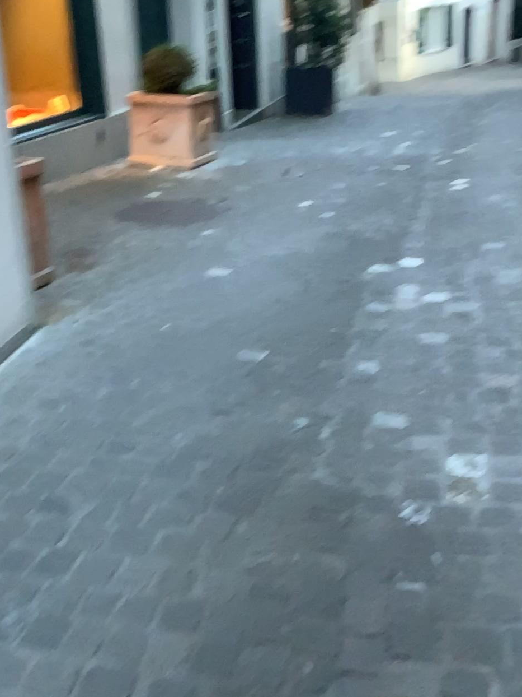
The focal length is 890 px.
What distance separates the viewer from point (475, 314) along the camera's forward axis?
3622mm

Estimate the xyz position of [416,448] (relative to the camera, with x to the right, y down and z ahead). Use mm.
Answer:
(441, 281, 2586)

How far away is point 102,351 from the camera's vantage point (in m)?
3.27

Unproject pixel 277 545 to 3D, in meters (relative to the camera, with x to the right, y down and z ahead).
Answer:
(0.04, 0.46, 2.15)

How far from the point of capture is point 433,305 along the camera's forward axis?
3.74m

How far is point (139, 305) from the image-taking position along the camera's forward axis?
3775 mm

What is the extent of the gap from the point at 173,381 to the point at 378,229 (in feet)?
7.31

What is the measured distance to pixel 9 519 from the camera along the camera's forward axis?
2204mm

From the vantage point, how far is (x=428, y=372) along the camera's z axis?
3.09 m

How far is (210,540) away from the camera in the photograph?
2.15 metres

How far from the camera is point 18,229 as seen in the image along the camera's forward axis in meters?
3.56

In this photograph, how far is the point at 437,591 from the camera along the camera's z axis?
1975 mm

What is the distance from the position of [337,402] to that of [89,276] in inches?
69.1

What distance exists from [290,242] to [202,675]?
10.5 feet

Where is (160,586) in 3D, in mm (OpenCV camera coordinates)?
(-218, 514, 1978)
